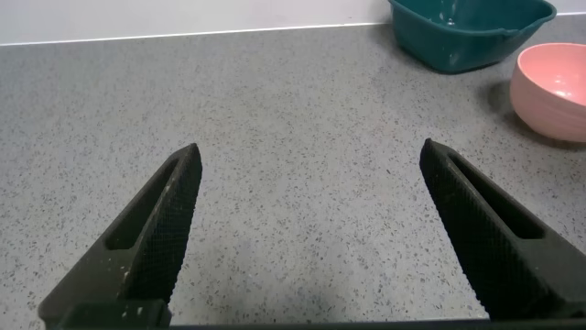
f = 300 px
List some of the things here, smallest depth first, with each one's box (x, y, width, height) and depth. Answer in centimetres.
pink bowl: [510, 43, 76, 99]; 39.3 cm
teal plastic container: [389, 0, 168, 73]; 40.9 cm

